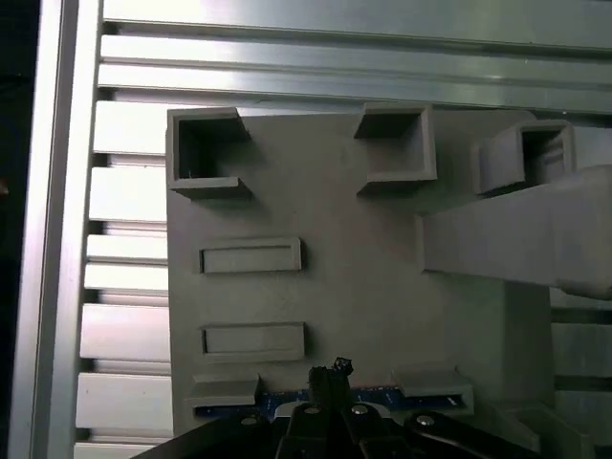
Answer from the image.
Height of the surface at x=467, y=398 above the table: 31 millimeters
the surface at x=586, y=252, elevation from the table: 140 millimeters
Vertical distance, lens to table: 221 millimeters
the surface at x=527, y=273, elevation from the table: 115 millimeters
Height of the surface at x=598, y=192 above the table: 142 millimeters
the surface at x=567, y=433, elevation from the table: 35 millimeters
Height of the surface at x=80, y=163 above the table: 0 millimeters
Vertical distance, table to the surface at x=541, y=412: 17 millimeters
